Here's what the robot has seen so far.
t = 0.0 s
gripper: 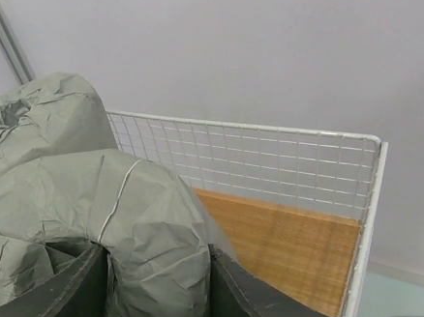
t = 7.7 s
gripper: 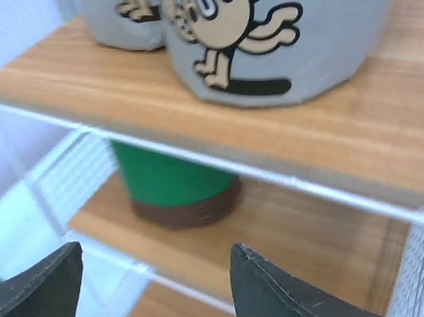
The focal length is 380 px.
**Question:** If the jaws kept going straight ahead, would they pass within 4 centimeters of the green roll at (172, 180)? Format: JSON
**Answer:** {"result": false}

